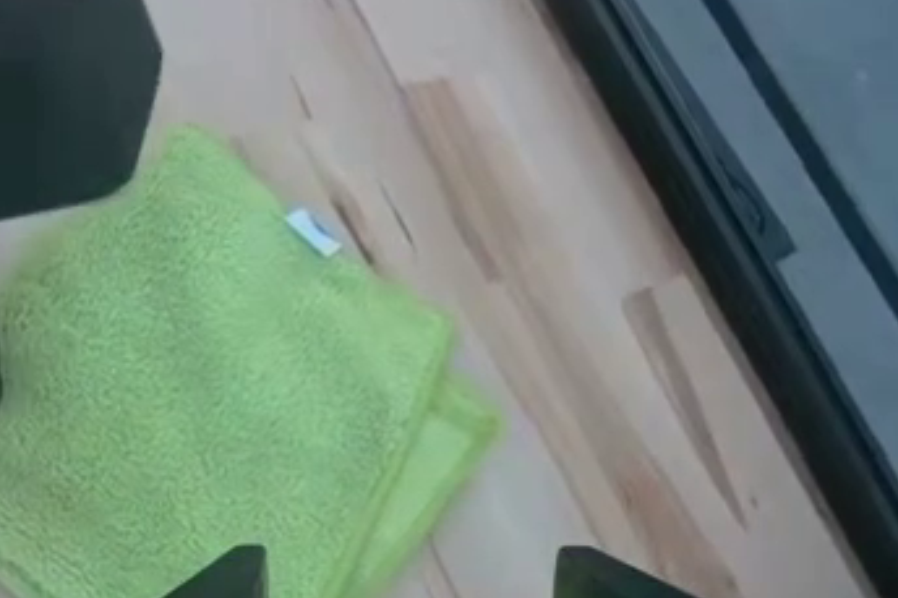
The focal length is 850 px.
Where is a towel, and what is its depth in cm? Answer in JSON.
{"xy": [178, 385], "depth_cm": 28.2}
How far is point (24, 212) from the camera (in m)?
0.168
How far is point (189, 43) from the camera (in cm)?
32.4
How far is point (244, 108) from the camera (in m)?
0.323
